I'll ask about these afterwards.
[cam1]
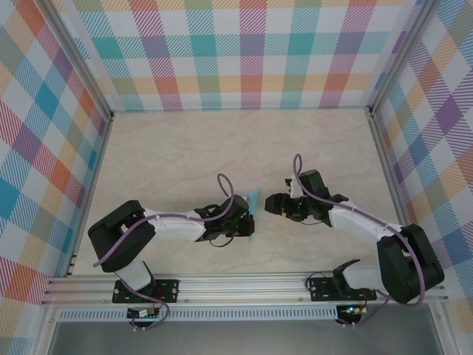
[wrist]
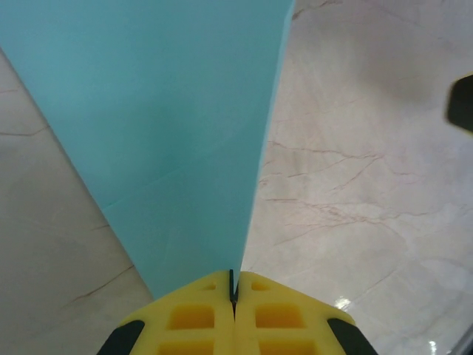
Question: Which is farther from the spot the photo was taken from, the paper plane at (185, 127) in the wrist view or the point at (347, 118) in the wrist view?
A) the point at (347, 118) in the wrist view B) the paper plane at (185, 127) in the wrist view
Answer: A

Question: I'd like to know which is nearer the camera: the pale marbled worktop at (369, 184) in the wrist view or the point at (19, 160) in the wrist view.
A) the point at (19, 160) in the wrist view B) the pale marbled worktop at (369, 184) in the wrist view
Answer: A

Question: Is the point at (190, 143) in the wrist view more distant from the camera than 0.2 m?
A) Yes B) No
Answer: B

